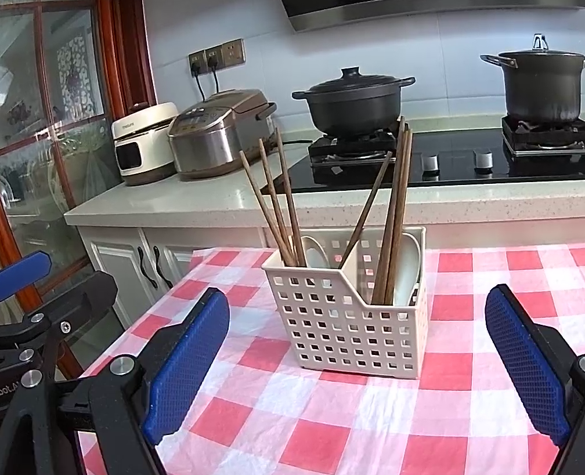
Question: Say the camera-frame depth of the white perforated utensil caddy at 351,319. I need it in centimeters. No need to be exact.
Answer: 34 centimetres

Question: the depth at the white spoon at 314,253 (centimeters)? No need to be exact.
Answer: 41 centimetres

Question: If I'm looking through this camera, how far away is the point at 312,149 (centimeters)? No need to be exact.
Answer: 82 centimetres

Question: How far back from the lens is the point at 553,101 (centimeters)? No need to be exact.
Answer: 55 centimetres

